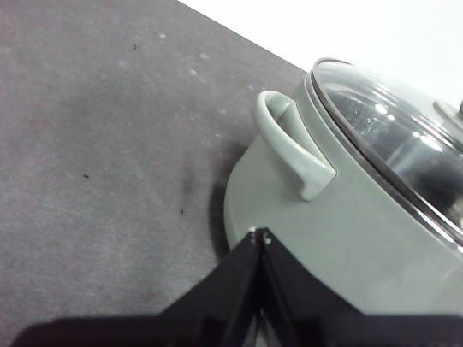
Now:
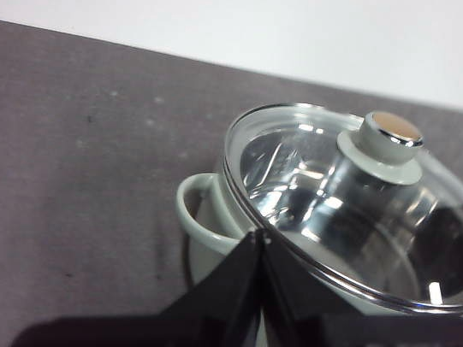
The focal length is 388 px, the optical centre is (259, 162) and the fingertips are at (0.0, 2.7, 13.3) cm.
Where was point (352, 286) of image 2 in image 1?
[447, 232]
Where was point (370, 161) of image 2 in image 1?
out of view
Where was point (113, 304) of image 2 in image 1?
[129, 222]
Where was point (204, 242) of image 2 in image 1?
[280, 150]
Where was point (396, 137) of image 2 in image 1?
out of view
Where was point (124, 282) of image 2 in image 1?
[145, 204]
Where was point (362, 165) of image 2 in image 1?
out of view
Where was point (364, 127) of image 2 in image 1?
out of view
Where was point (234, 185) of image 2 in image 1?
[322, 107]
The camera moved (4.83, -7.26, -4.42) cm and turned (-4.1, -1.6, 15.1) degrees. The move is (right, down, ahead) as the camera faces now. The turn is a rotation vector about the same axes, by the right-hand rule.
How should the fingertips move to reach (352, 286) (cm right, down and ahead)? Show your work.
Match in image 1: (447, 232)
Lens distortion: small
Corrected for the turn = (447, 232) rotated by (4.1, 1.6, -15.1) degrees = (468, 152)
Disparity in y = 152 − 286 = -134 px
Pixels from centre = 152 − 162 = -10 px
Depth = (focal length × move down − pixels from centre × move ahead) ÷ disparity = (388 × (-7.26) − (-10) × (-4.42)) ÷ (-134) = (-2816.88 − 44.2) ÷ (-134) = -2861.08 ÷ (-134) = 21.4 cm
Right of the camera = (x − centre x) × depth ÷ focal length = (352 − 259) × 21.4 ÷ 388 = 5.1 cm
Down from the camera = (y − centre y) × depth ÷ focal length = (286 − 162) × 21.4 ÷ 388 = 6.8 cm
Offset = (right, down, depth) − fingertips = (5.1, 6.8, 21.4) − (0.0, 2.7, 13.3) = (5.1, 4.1, 8.1) cm
If I closed now, would that point be between the fingertips? no
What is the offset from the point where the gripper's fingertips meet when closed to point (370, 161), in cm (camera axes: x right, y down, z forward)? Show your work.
Match in image 1: out of view, so can't triangulate
Depth by eye ≈ 28.2 cm
Right of the camera = (x − centre x) × depth ÷ focal length = (370 − 259) × 28.2 ÷ 388 = 8.1 cm
Down from the camera = (y − centre y) × depth ÷ focal length = (161 − 162) × 28.2 ÷ 388 = -0.1 cm
Offset = (right, down, depth) − fingertips = (8.1, -0.1, 28.2) − (0.0, 2.7, 13.3) = (8.1, -2.8, 14.9) cm
If I closed now, would that point be between the fingertips? no
